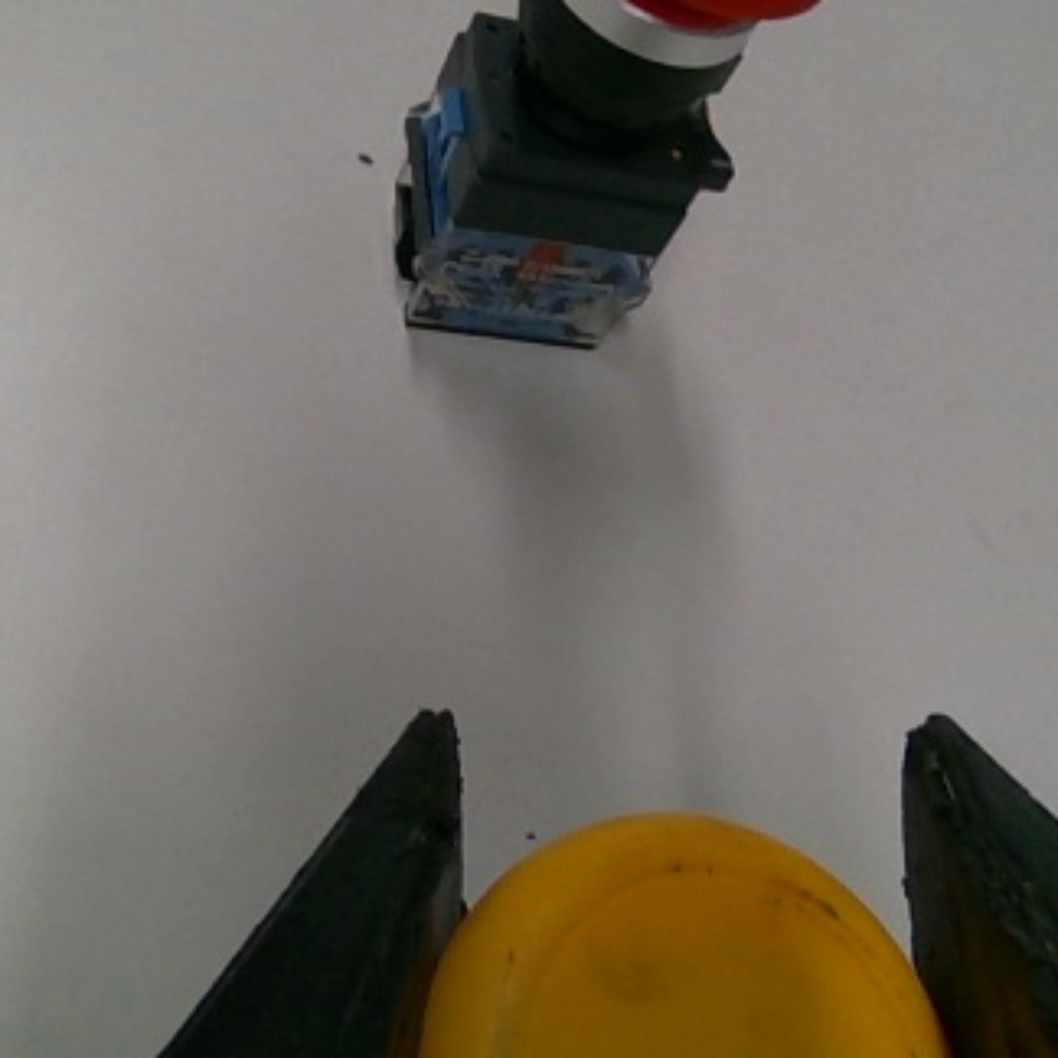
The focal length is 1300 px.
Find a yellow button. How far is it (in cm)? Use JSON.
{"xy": [680, 1040], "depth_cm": 7.6}
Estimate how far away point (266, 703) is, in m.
0.159
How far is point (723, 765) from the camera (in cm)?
17.9
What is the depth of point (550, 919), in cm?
7.9
